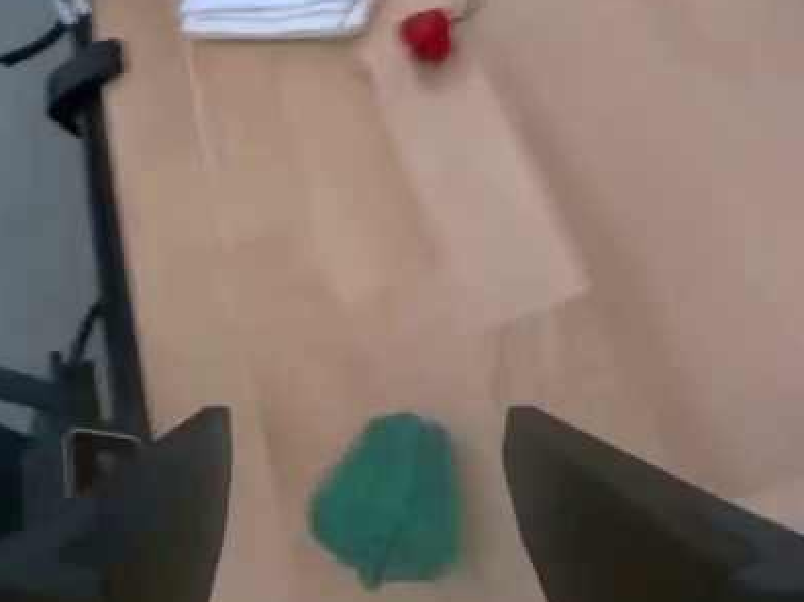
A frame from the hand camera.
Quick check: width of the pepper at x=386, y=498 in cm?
5.0 cm
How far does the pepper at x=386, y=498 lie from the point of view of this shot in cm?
20.7 cm
